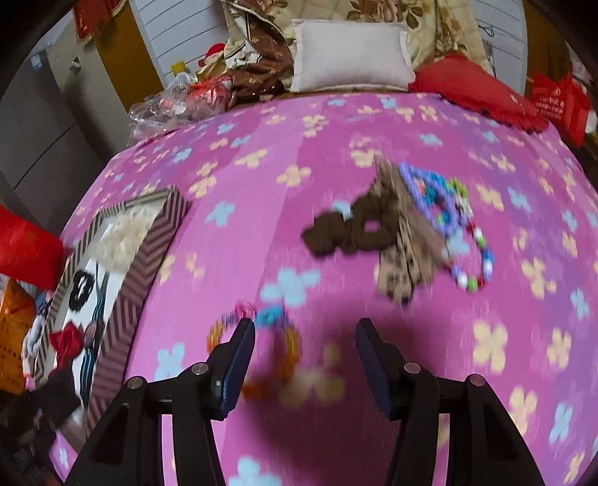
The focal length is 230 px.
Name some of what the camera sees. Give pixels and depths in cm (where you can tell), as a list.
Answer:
- multicoloured bead bracelet [475,258]
- orange bracelet [261,344]
- brown scrunchie [351,232]: 17.5 cm

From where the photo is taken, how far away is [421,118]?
1.006 feet

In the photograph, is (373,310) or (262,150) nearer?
(373,310)

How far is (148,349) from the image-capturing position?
0.169 m

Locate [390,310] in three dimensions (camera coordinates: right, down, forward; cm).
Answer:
(6.3, 3.2, 15.3)

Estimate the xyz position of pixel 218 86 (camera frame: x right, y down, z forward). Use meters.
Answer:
(-0.293, -0.634, 0.600)

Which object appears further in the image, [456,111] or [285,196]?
[456,111]

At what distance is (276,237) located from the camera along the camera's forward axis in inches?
8.31

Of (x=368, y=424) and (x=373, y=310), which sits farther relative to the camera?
(x=373, y=310)

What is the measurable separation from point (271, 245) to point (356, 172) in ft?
0.435

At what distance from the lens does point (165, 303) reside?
194mm

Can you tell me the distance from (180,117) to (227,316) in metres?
0.829

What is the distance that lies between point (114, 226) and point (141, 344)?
18.7 centimetres

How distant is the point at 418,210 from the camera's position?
15.7 centimetres

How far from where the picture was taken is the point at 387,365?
0.080 metres

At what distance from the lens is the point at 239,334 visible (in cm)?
10.4

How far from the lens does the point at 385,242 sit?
165mm

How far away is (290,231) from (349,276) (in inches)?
2.80
